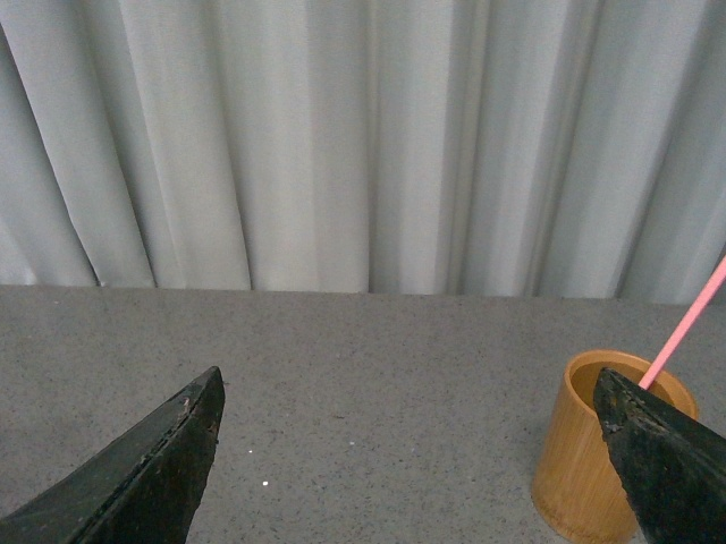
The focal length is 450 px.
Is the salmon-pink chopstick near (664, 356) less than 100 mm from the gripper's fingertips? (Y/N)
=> N
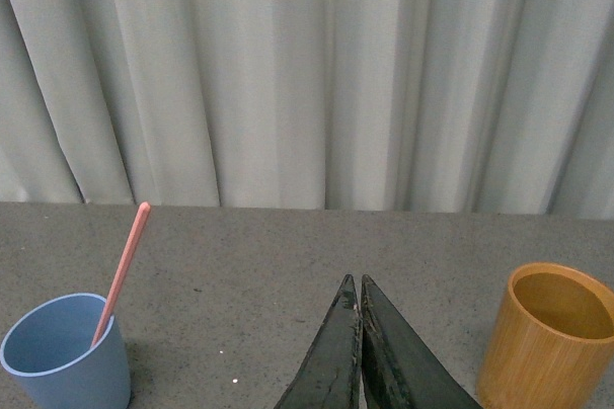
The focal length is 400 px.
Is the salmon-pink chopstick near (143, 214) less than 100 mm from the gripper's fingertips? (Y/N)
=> N
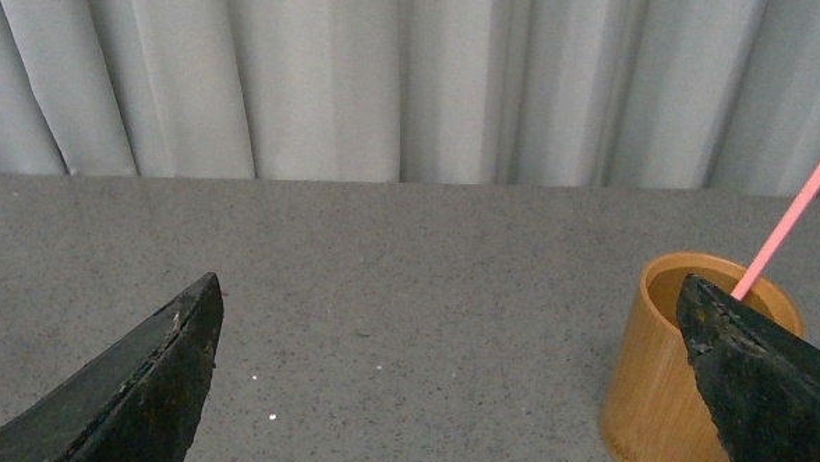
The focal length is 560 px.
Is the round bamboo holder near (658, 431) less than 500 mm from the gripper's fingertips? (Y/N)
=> Y
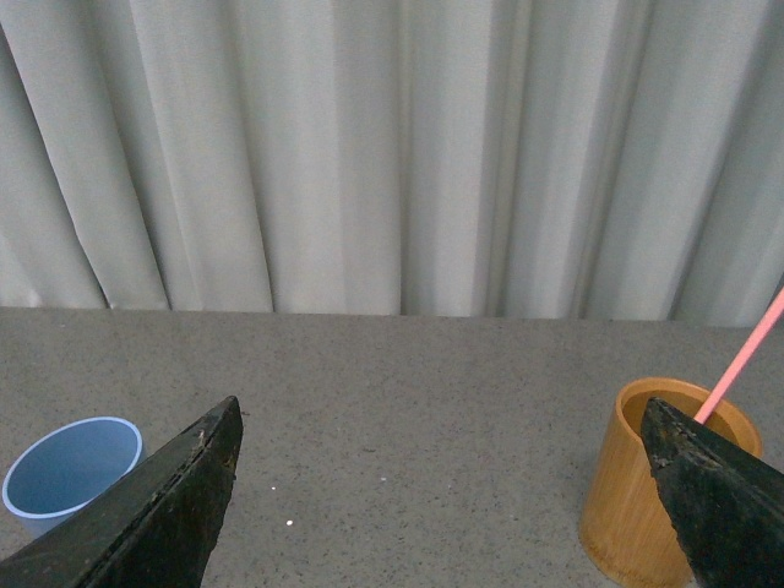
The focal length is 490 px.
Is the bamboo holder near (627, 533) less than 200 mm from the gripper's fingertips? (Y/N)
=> N
